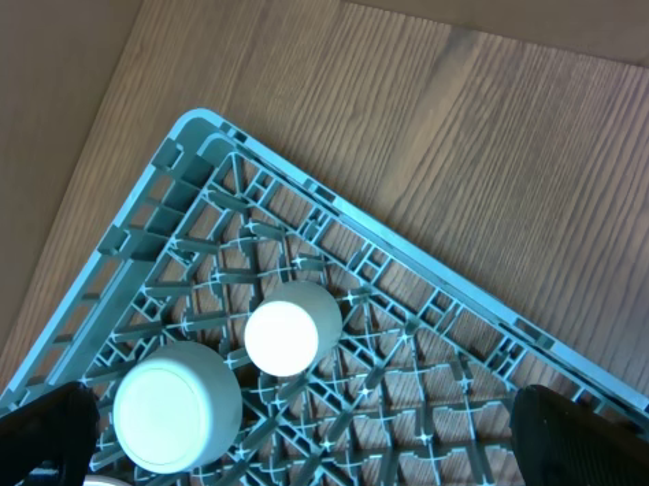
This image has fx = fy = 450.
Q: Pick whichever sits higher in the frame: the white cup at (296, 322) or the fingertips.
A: the white cup at (296, 322)
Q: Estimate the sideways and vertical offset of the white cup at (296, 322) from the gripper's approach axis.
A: left by 0.6 centimetres; down by 11.8 centimetres
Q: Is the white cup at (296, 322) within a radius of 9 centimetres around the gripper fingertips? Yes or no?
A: no
